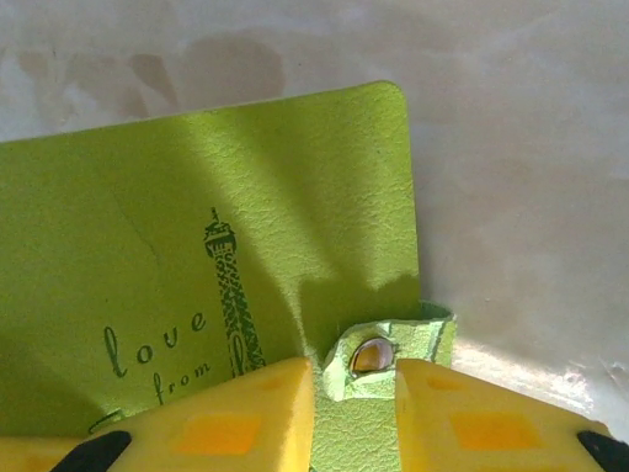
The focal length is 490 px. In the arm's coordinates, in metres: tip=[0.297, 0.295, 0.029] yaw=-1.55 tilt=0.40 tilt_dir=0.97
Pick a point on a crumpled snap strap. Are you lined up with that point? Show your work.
Crumpled snap strap: pixel (383, 354)
Going straight down, the gripper lands at: (361, 373)
Gap right in the image ≈ 0.004 m
Gap up in the image ≈ 0.003 m
Image right, in the arm's axes = (cos(yaw), sin(yaw)) = (cos(-1.55), sin(-1.55)) = (0.021, -1.000)
Image up, in the arm's axes = (-sin(yaw), cos(yaw)) = (1.000, 0.021)
Move = gap right × image right + gap up × image up = 0.004 × (0.021, -1.000) + 0.003 × (1.000, 0.021) = (0.003, -0.004) m
Goal = tip + move = (0.297, 0.295) + (0.003, -0.004) = (0.300, 0.291) m
Distance to move = √(0.003² + (-0.004)²) = 0.005 m
Lined up (within 0.02 m)? 0.005 < 0.02, so yes
